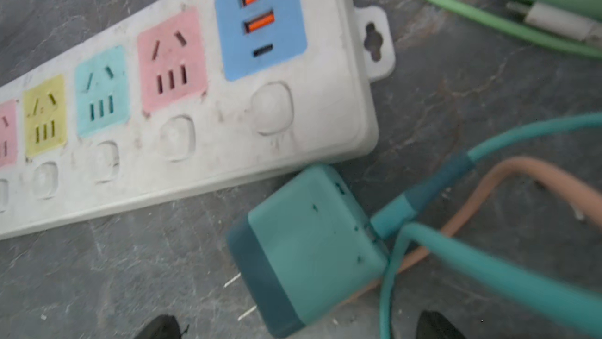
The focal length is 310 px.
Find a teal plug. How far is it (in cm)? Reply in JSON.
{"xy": [305, 247], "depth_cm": 10.3}
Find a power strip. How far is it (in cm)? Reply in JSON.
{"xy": [213, 94], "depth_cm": 11.8}
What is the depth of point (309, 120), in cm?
10.3
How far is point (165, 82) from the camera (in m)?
0.128
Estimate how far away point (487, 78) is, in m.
0.109
